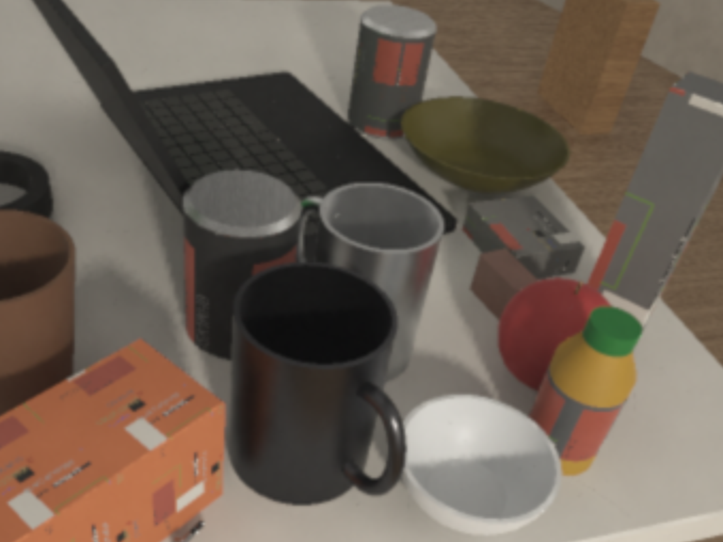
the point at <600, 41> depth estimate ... 109.5 in
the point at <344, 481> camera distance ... 17.5 in
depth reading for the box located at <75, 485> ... 13.4 in
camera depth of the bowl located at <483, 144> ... 32.8 in
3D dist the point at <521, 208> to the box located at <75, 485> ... 18.5 in
